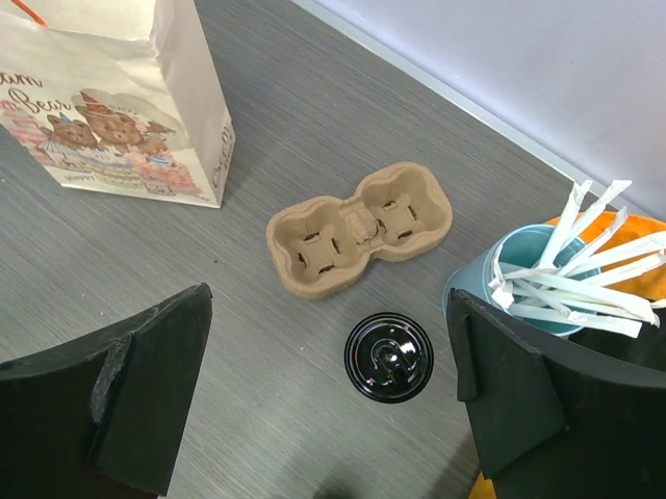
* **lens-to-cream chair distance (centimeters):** Cream chair not found
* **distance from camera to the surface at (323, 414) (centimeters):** 47.4
